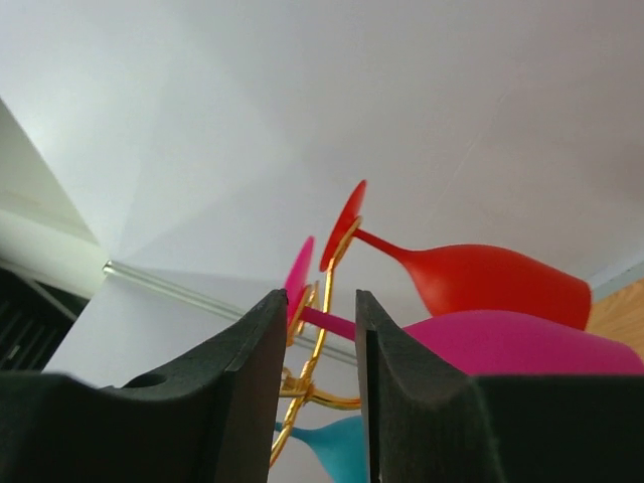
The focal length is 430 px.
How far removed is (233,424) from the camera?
0.231 ft

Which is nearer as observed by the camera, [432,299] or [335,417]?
[432,299]

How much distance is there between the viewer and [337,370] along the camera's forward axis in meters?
1.158

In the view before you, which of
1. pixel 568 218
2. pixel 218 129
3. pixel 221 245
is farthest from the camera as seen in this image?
pixel 221 245

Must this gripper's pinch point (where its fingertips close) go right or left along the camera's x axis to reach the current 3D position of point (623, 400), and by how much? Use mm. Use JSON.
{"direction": "right", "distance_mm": 23}

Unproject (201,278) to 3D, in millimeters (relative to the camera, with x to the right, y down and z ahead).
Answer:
(-296, 91, 1085)

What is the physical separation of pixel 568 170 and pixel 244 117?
373 mm

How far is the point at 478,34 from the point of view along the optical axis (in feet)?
1.147

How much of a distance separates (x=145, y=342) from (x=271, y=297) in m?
1.122

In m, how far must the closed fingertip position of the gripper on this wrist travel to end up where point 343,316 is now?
0.829

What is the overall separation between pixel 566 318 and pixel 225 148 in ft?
1.567

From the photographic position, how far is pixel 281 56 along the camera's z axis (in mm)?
441

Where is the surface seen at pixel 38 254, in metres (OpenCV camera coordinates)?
(-1.170, 0.052, 1.822)

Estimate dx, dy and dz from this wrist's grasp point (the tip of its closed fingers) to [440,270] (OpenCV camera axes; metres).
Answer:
(0.081, 0.001, 0.142)

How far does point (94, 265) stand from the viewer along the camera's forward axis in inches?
66.41

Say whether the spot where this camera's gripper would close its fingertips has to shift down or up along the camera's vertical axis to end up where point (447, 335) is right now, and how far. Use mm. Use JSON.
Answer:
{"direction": "down", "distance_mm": 30}

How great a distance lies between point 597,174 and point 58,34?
2.079ft

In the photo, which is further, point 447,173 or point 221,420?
point 447,173

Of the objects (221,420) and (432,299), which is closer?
(221,420)

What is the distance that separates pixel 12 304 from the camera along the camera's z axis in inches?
96.08

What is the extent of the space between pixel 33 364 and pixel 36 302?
0.406m

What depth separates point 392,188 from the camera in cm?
55.0

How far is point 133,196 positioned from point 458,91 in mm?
652

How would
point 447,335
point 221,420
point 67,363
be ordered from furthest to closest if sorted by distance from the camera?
point 67,363 > point 447,335 > point 221,420

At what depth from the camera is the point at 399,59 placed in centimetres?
39.6

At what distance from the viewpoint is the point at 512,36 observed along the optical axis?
1.118 feet

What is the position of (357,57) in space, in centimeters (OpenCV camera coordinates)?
(3.4, -17.5, 40.9)
